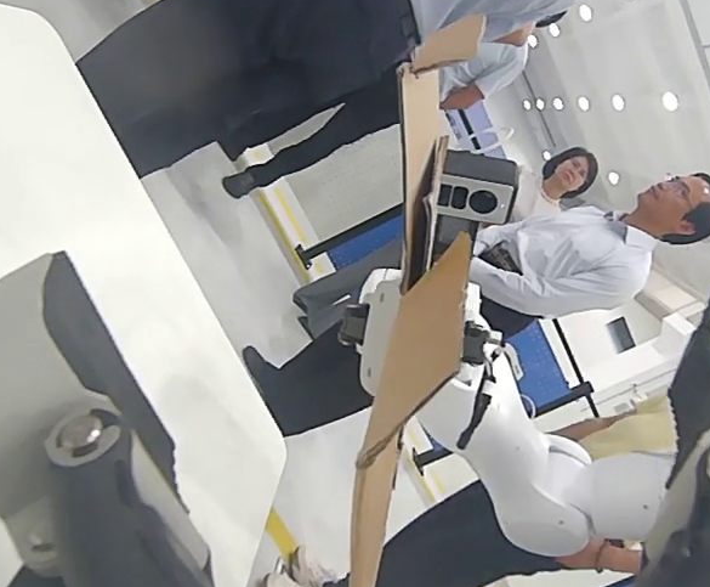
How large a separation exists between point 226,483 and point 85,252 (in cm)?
27.1

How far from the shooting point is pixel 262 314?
258.3 centimetres

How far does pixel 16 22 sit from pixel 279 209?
266.3 centimetres

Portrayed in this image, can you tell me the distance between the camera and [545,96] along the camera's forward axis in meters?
6.009

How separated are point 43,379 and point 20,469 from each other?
0.040ft

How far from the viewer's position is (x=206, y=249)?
233.4 centimetres

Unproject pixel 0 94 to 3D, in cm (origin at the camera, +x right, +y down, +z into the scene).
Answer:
(-31.3, -17.6, 53.1)

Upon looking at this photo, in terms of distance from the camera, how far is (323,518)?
2.238 meters

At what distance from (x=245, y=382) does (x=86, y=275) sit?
273 mm

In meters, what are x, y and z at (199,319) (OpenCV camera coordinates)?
(-0.184, 0.030, 0.716)

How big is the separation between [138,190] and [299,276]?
100.57 inches

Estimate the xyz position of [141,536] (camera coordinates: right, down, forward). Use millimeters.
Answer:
(-26, 29, 73)

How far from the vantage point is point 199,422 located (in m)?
0.627

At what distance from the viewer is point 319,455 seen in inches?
98.09

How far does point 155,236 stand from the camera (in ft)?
2.289

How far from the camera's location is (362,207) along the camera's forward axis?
326.5cm

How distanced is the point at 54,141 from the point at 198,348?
26.0 cm

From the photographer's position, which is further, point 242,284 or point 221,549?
point 242,284

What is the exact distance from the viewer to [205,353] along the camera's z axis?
69.9cm
